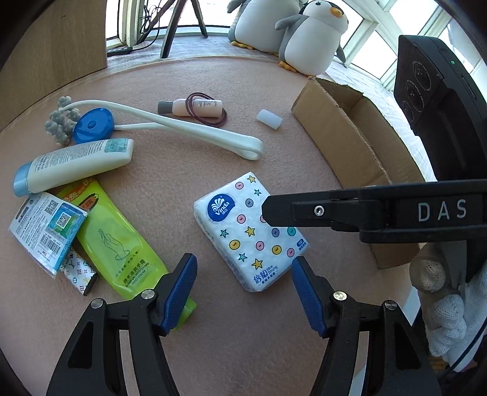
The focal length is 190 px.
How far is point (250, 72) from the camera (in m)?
0.27
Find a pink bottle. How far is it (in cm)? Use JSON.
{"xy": [197, 107], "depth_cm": 17.6}
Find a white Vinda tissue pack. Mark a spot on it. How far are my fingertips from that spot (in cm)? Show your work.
Where the fingertips would meet: pixel (244, 256), depth: about 13.1 cm
White Vinda tissue pack: pixel (243, 224), depth: about 12.5 cm
Forward = object depth - fingertip depth = 12.5 - 13.1 = -0.6 cm
Right of the fingertips: about 0.0 cm
Down from the fingertips: about -2.3 cm
Straight-line distance = sqrt(forward^2 + right^2 + down^2) = sqrt((-0.6)^2 + 0.0^2 + (-2.3)^2) = 2.4 cm
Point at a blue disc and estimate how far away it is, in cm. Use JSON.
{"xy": [92, 124], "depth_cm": 13.2}
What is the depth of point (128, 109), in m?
0.13
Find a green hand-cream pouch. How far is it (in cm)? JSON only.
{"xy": [115, 240], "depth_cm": 10.8}
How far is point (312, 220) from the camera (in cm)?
9.5
